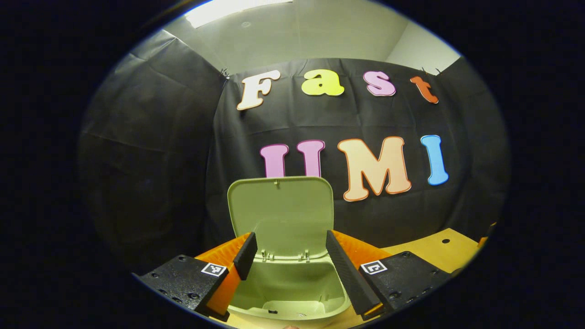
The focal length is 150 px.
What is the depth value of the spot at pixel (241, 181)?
243 millimetres
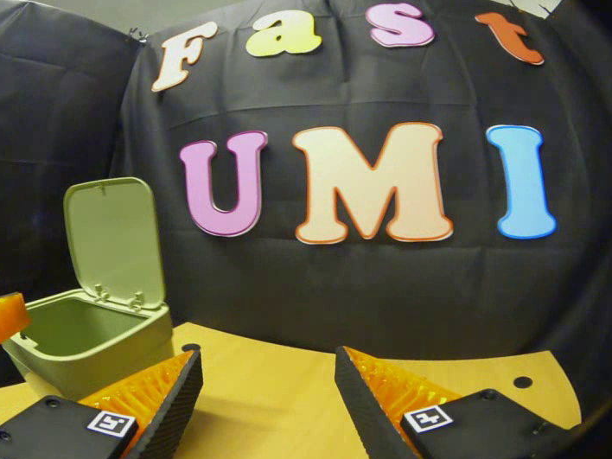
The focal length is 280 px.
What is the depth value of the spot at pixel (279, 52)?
668 millimetres
